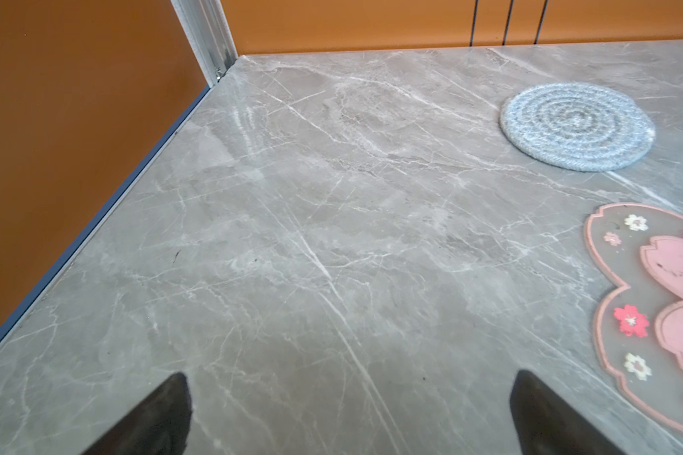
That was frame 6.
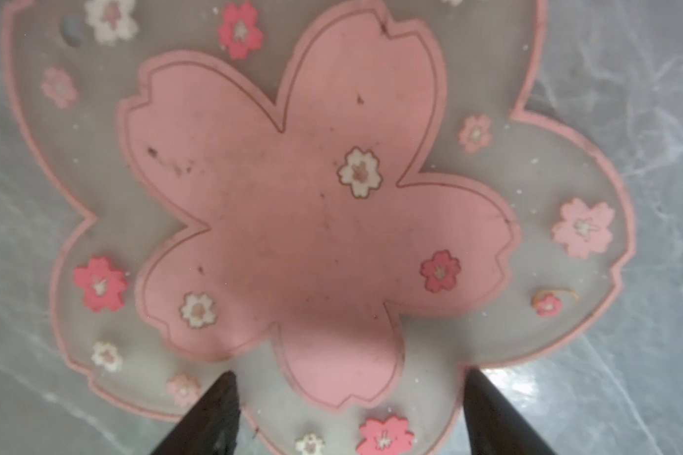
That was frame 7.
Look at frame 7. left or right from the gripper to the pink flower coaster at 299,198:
left
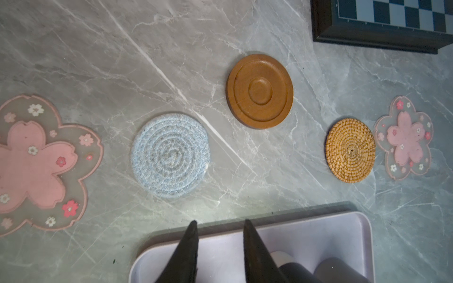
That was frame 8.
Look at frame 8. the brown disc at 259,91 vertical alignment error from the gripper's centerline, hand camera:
up 0.039 m
